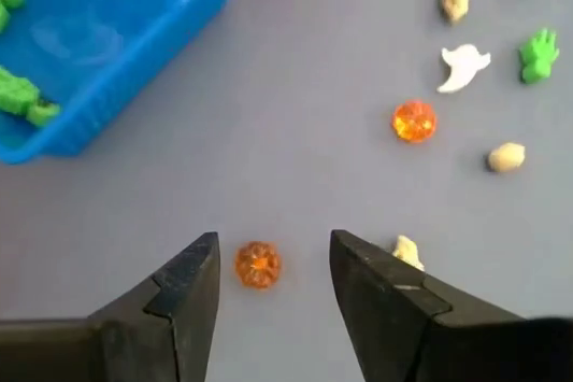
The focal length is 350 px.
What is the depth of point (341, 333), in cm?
17.7
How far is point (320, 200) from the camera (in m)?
0.187
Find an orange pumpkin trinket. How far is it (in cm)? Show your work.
Location: (258, 264)
Edge pixels: (257, 241), (257, 288)
Apparent size = 288 - 241 = 47 px
Real size: about 2.2 cm
Distance from the camera = focal length * real size / apparent size = 350 * 2.2 / 47 = 16.4 cm
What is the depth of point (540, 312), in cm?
19.8
